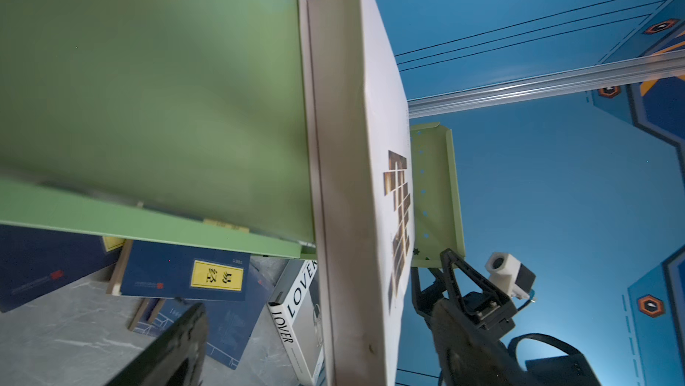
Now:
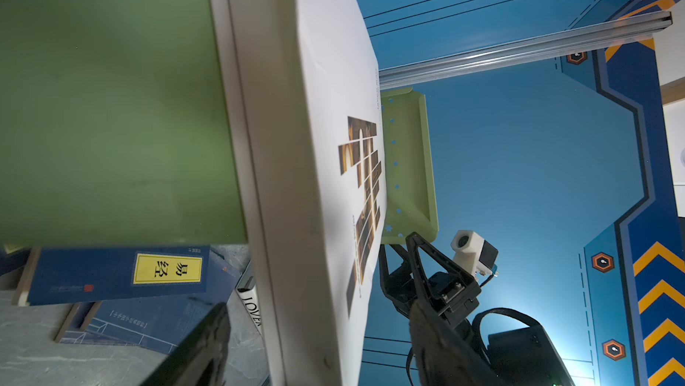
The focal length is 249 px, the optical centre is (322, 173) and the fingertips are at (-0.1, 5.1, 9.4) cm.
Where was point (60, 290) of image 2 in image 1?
[141, 285]
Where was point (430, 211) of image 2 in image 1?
[457, 238]
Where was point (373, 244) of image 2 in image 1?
[405, 262]
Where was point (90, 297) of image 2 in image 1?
[160, 294]
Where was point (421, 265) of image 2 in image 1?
[455, 281]
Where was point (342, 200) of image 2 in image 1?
[385, 216]
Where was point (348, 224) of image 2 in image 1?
[387, 239]
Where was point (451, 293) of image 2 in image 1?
[486, 311]
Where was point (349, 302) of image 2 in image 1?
[389, 303]
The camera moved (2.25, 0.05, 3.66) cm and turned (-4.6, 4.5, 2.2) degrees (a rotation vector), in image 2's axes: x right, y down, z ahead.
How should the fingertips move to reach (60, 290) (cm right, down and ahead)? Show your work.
Match in image 1: (141, 285)
Lens distortion: small
With the camera's turn undone = (141, 285) rotated by (4.6, -4.5, -2.2) degrees = (121, 275)
Shift in x = 121 - 60 = 61 px
Pixels from centre = 121 - 322 = -201 px
Depth = (focal length * move right - pixels from centre * move ahead) / shift = (249 * 2.25 - (-201) * 3.66) / 61 = (560.25 - (-735.66)) / 61 = 1295.91 / 61 = 21.2 cm
Right of the camera ~ -22.2 cm
Down from the camera ~ 9.4 cm
Offset = (right, down, depth) - fingertips = (-22.2, 9.4, 21.2) - (-0.1, 5.1, 9.4) = (-22.1, 4.3, 11.8) cm
Between the fingers? no
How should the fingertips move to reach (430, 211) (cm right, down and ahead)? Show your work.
Match in image 1: (457, 238)
Lens distortion: small
With the camera's turn undone = (457, 238) rotated by (4.6, -4.5, -2.2) degrees = (433, 210)
Shift in x = 433 - 430 = 3 px, too small to triangulate
Depth ~ 30.9 cm
Right of the camera ~ 13.5 cm
Down from the camera ~ 4.4 cm
Offset = (right, down, depth) - fingertips = (13.5, 4.4, 30.9) - (-0.1, 5.1, 9.4) = (13.6, -0.7, 21.5) cm
Between the fingers? no
